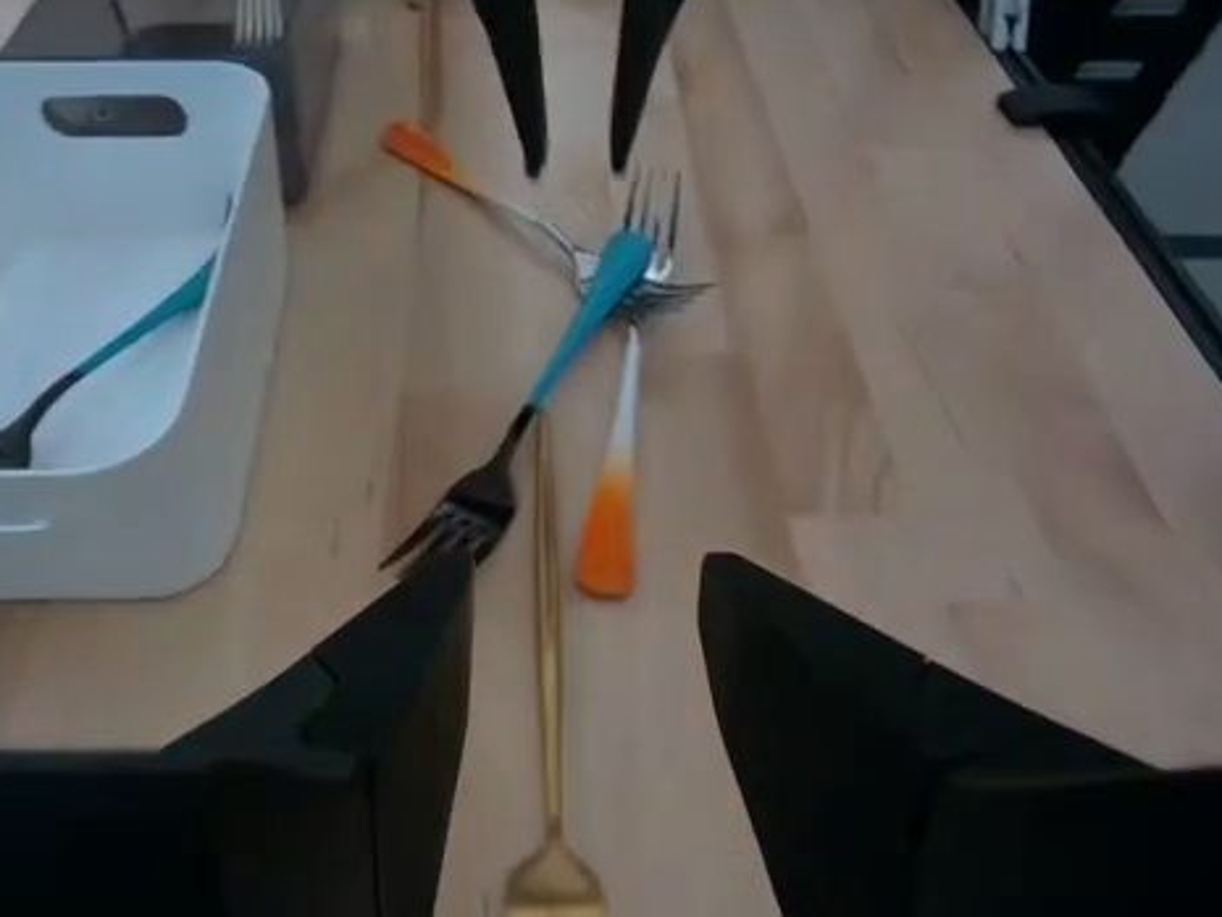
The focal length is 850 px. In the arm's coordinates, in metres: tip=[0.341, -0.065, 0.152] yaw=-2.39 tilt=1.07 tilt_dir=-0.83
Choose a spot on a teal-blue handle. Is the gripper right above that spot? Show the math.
Teal-blue handle: pixel (626, 256)
Where the gripper would land: (549, 912)
Error right in the picture ≈ 0.035 m
Error up in the picture ≈ 0.247 m
Picture right, in the arm's axes = (cos(yaw), sin(yaw)) = (cos(-2.39), sin(-2.39)) = (-0.731, -0.683)
Picture up, in the arm's axes = (-sin(yaw), cos(yaw)) = (0.683, -0.731)
Move = error right · picture right + error up · picture up = 0.035 · (-0.731, -0.683) + 0.247 · (0.683, -0.731) = (0.143, -0.204) m
Goal = tip + move = (0.341, -0.065) + (0.143, -0.204) = (0.484, -0.269) m
Distance to move = √(0.143² + (-0.204)²) = 0.249 m
Lined up (within 0.02 m)? 0.249 ≥ 0.02, so no
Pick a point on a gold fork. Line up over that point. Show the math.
Gold fork: pixel (550, 881)
Where the gripper would land: (549, 912)
Error right in the picture ≈ 0.000 m
Error up in the picture ≈ 0.008 m
Picture right, in the arm's axes = (cos(yaw), sin(yaw)) = (cos(-2.39), sin(-2.39)) = (-0.731, -0.683)
Picture up, in the arm's axes = (-sin(yaw), cos(yaw)) = (0.683, -0.731)
Move = error right · picture right + error up · picture up = 0.000 · (-0.731, -0.683) + 0.008 · (0.683, -0.731) = (0.005, -0.006) m
Goal = tip + move = (0.341, -0.065) + (0.005, -0.006) = (0.346, -0.071) m
Distance to move = √(0.005² + (-0.006)²) = 0.008 m
Already lined up (within 0.02 m)? 0.008 < 0.02, so yes
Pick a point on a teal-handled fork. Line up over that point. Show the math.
Teal-handled fork: pixel (469, 521)
Where the gripper would land: (549, 912)
Error right in the picture ≈ -0.027 m
Error up in the picture ≈ 0.122 m
Picture right, in the arm's axes = (cos(yaw), sin(yaw)) = (cos(-2.39), sin(-2.39)) = (-0.731, -0.683)
Picture up, in the arm's axes = (-sin(yaw), cos(yaw)) = (0.683, -0.731)
Move = error right · picture right + error up · picture up = -0.027 · (-0.731, -0.683) + 0.122 · (0.683, -0.731) = (0.103, -0.071) m
Goal = tip + move = (0.341, -0.065) + (0.103, -0.071) = (0.444, -0.136) m
Distance to move = √(0.103² + (-0.071)²) = 0.125 m
Already lined up (within 0.02 m)? 0.125 ≥ 0.02, so no
